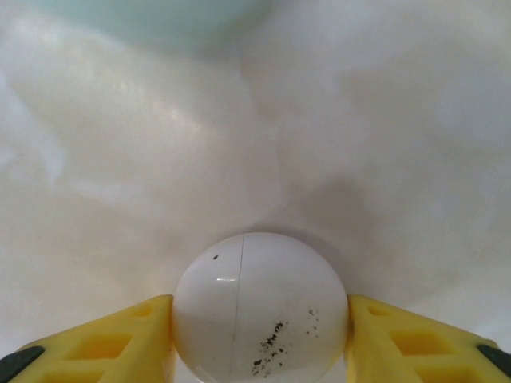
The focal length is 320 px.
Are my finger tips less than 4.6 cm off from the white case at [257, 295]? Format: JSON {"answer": true}
